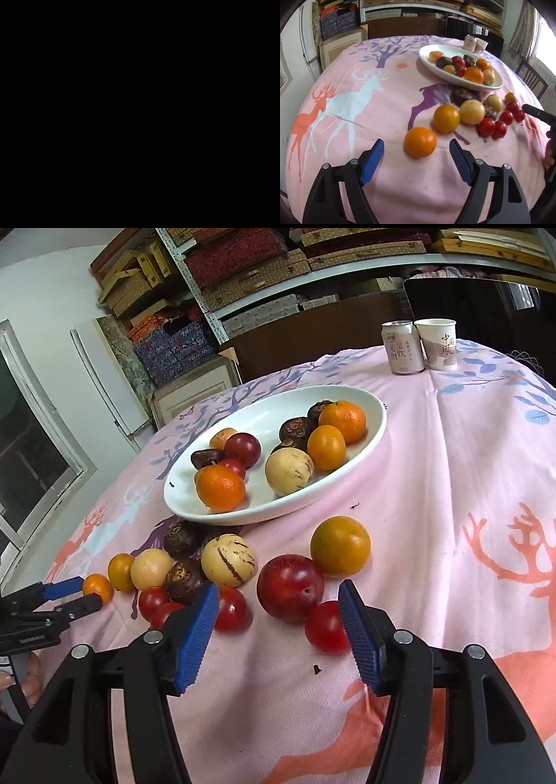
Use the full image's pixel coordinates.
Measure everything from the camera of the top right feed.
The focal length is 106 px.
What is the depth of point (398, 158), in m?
0.123
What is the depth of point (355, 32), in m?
0.738
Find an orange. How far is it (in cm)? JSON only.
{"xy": [419, 142], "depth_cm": 10.9}
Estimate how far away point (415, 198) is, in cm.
9.1
